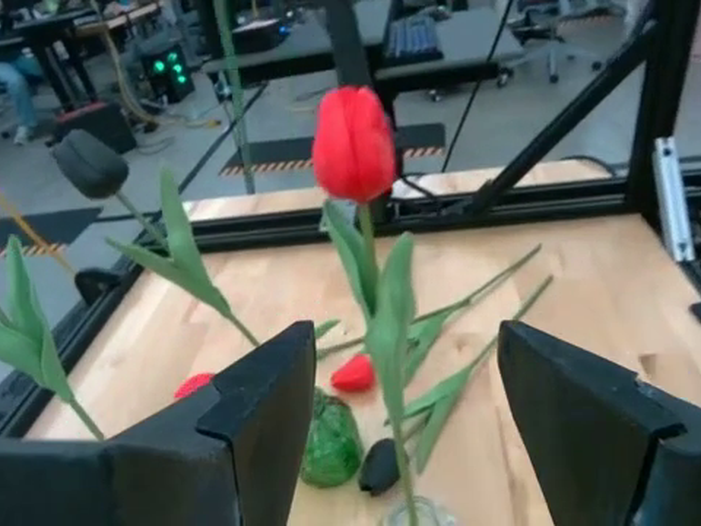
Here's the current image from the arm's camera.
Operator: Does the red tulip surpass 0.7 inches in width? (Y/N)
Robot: Y
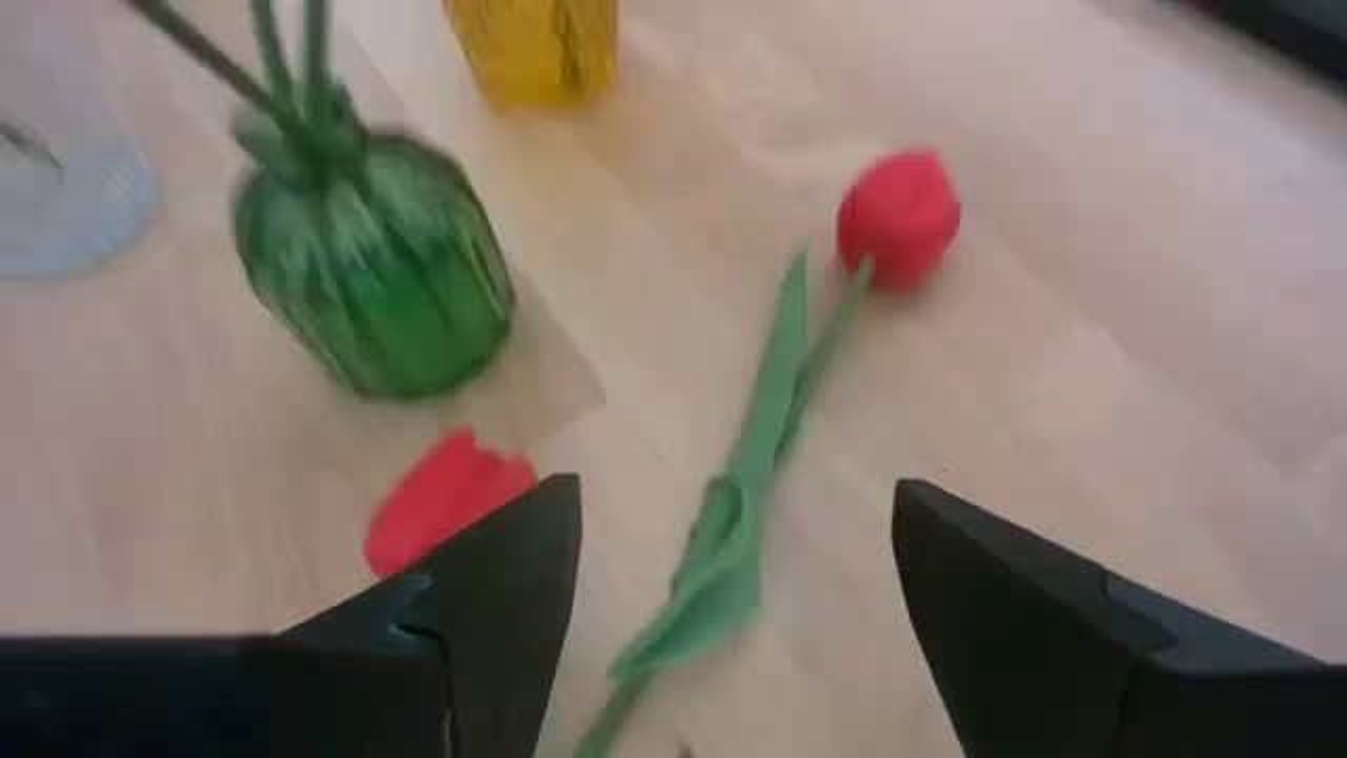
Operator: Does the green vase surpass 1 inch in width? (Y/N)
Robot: Y
